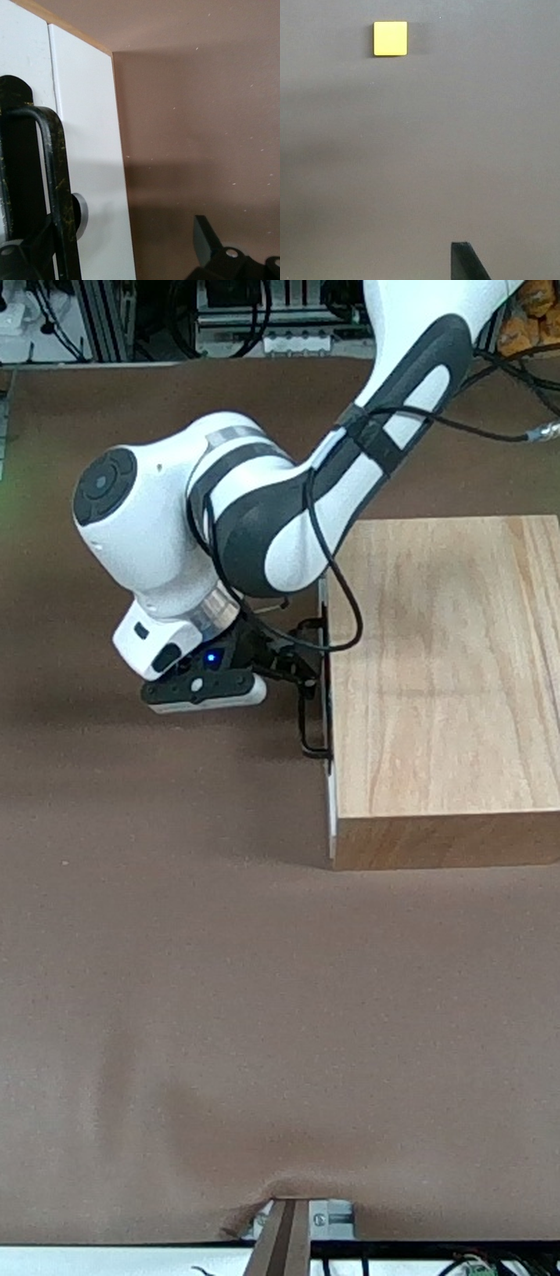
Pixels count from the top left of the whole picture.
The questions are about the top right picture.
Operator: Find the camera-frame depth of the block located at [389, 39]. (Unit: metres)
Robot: Approximately 0.557 m.
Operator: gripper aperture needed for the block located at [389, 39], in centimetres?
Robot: Approximately 5.3 cm.
